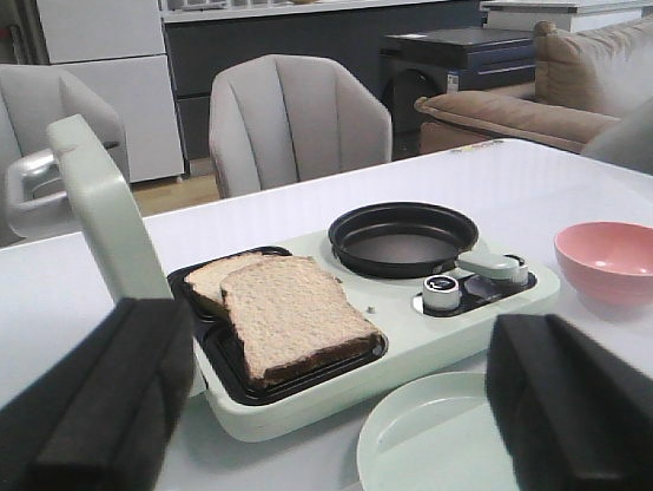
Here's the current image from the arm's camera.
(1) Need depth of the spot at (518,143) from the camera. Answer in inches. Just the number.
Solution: 46.8
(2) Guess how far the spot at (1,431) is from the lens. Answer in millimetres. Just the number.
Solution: 74
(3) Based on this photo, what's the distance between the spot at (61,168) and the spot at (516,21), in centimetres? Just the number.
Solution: 275.1
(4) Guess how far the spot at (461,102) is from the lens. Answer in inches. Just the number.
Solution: 74.8
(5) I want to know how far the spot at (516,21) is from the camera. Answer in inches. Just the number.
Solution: 106.2
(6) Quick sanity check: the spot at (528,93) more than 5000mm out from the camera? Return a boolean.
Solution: false
